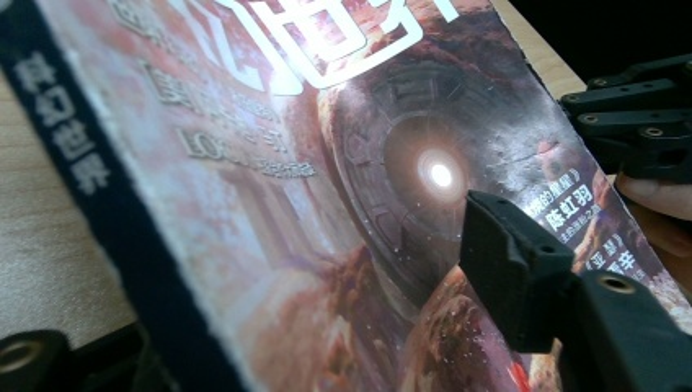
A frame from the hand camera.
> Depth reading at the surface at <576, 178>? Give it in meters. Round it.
0.13 metres.
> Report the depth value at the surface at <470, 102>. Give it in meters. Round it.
0.13 metres.
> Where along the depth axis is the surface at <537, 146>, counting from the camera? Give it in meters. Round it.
0.13 metres.
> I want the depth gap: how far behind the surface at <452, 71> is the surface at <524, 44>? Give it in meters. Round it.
0.23 metres.
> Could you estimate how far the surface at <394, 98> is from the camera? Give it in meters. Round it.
0.12 metres.
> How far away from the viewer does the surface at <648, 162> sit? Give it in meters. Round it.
0.14 metres.
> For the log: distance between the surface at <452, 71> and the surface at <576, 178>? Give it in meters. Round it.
0.06 metres.
